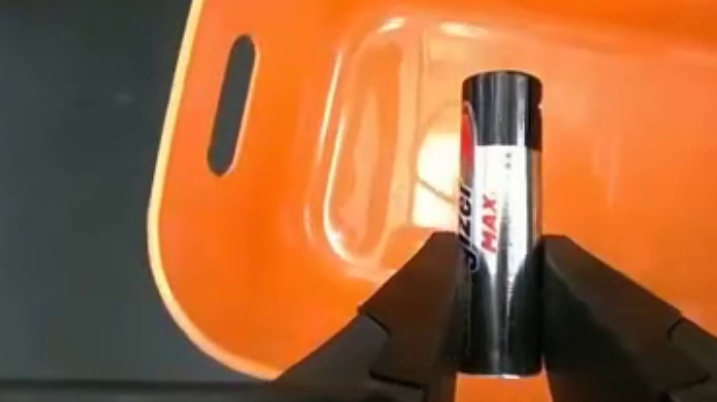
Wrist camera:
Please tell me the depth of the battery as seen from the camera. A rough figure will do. 4 inches
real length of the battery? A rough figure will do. 2 inches
